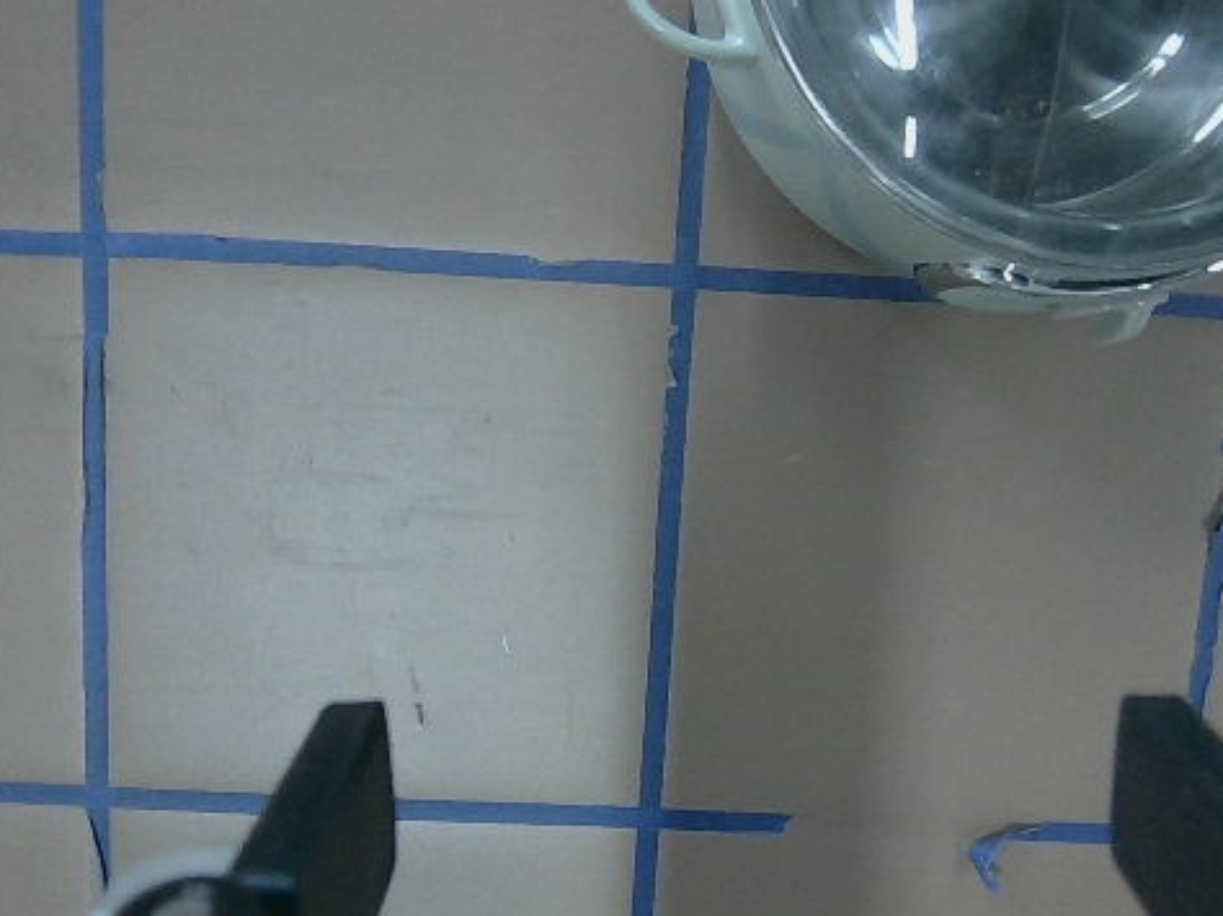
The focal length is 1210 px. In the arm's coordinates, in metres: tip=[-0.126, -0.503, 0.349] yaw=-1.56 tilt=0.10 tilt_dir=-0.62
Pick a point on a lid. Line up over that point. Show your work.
Lid: at (1082, 101)
Where the gripper would land: (660, 429)
Gap right in the picture ~ 0.155 m
Gap up in the picture ~ 0.124 m
Picture right, in the arm's axes = (cos(yaw), sin(yaw)) = (cos(-1.56), sin(-1.56)) = (0.011, -1.000)
Picture up, in the arm's axes = (-sin(yaw), cos(yaw)) = (1.000, 0.011)
Move = gap right * picture right + gap up * picture up = 0.155 * (0.011, -1.000) + 0.124 * (1.000, 0.011) = (0.126, -0.154) m
New position = tip + move = (-0.126, -0.503) + (0.126, -0.154) = (0.000, -0.657) m
Length of the move = sqrt(0.126**2 + (-0.154)**2) = 0.199 m
Lined up to begin with (within 0.02 m)? 0.199 >= 0.02, so no
